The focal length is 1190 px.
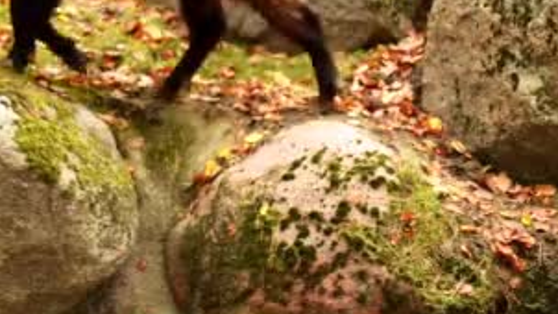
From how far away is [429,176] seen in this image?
24.9ft

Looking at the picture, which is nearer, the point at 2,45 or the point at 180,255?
the point at 180,255

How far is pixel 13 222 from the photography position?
6894mm

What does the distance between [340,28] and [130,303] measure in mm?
3457

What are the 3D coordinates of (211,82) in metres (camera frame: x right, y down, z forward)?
(-0.52, -0.58, 9.21)

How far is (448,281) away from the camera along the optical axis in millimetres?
6894

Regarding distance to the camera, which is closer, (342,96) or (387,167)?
(387,167)

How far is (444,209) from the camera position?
7.26 m

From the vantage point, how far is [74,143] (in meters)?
7.27

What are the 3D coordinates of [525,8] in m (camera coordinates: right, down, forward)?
(1.66, -1.00, 8.06)

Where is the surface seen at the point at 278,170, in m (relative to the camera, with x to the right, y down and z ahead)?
(-0.01, 0.09, 7.39)

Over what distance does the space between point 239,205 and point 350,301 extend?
0.97m

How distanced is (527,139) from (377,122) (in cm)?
103

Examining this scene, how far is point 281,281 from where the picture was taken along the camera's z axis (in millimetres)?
7015

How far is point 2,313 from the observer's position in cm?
705

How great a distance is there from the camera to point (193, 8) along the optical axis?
27.9ft

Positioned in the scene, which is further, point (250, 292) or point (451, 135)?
point (451, 135)

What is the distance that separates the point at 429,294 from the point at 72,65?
3.26 meters

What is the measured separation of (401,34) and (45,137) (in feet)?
12.9

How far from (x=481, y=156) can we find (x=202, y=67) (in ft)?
8.57

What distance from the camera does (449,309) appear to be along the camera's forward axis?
677 cm
